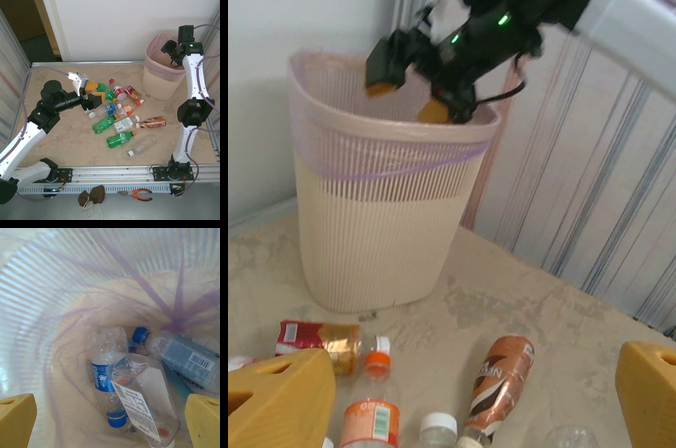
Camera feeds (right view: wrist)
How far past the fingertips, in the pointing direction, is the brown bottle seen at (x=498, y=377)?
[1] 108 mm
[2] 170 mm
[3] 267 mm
3
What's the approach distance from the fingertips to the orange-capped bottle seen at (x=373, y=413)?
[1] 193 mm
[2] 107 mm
1
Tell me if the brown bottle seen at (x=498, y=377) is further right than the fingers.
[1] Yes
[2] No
1
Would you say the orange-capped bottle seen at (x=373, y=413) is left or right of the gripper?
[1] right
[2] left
2
